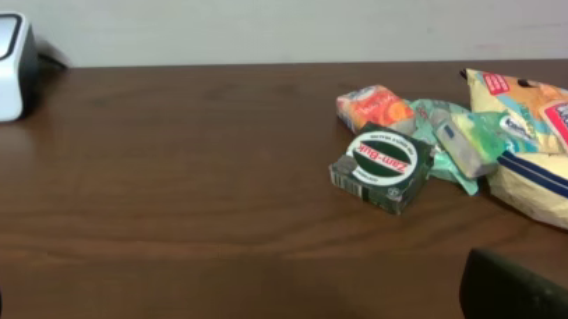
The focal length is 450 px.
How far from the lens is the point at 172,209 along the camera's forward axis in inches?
14.21

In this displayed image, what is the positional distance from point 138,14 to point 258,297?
41.3 cm

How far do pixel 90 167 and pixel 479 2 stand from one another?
0.54 meters

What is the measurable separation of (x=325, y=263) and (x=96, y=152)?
0.790ft

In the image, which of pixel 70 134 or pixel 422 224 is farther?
pixel 70 134

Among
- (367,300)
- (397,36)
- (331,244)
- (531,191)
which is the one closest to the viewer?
(367,300)

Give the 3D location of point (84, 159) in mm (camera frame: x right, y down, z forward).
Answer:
(-189, 0, 408)

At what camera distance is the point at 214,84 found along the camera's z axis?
0.56 metres

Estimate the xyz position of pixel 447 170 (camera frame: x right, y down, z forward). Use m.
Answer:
(0.139, 0.009, 0.416)

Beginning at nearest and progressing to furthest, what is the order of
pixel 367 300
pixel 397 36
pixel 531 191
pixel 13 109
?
pixel 367 300 < pixel 531 191 < pixel 13 109 < pixel 397 36

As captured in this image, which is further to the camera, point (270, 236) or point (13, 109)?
point (13, 109)

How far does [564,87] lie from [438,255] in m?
0.39

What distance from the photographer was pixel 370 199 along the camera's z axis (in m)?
0.38

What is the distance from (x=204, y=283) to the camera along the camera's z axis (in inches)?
11.95

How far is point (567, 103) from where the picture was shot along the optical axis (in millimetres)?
445

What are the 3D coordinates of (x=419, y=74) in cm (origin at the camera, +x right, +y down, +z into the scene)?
(17.4, -11.2, 61.3)

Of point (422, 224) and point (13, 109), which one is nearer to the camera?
point (422, 224)

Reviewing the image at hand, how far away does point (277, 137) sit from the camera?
1.515ft

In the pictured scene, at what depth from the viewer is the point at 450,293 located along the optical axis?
0.32m

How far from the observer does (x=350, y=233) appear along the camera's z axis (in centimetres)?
35.4

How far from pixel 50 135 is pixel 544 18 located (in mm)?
650

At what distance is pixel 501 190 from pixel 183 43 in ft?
1.33

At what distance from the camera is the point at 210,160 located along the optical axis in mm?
419
